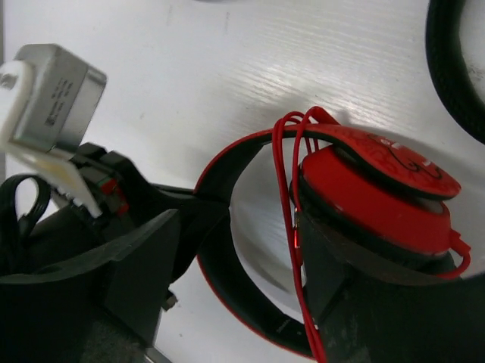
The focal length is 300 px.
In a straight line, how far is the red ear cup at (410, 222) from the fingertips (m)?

approx. 0.079 m

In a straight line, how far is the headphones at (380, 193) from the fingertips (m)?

approx. 0.068 m

